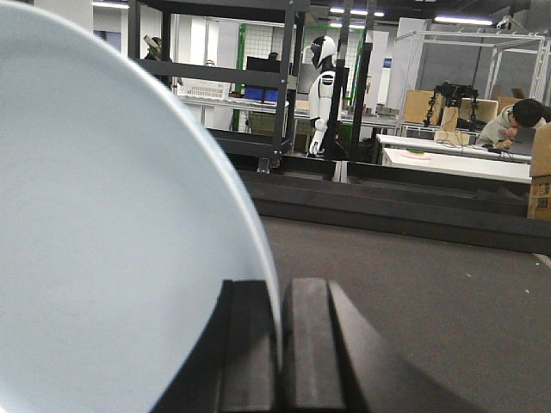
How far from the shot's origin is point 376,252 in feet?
2.885

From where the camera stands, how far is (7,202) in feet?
0.499

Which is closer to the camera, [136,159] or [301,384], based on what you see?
[301,384]

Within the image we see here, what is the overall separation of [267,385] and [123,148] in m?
0.097

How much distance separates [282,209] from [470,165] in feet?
5.150

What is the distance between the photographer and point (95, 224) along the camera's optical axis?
0.153m

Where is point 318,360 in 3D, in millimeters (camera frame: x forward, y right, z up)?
(80, 8, -32)

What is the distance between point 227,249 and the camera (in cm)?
12.9

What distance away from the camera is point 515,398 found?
490 millimetres

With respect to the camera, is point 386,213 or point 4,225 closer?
point 4,225

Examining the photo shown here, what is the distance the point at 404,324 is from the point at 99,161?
1.886ft

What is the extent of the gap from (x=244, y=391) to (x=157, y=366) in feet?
0.290

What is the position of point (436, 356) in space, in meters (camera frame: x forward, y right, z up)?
(0.558, 0.208, -0.214)

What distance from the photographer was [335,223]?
40.27 inches

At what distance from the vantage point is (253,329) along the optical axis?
0.280ft

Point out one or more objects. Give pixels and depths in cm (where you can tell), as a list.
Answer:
- black rack (216, 77): 170.5 cm
- dark mat (448, 311): 67.5 cm
- plate (113, 242): 15.2 cm
- seated person (516, 120)

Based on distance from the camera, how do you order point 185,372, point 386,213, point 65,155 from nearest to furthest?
1. point 185,372
2. point 65,155
3. point 386,213

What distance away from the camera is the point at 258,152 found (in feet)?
5.625
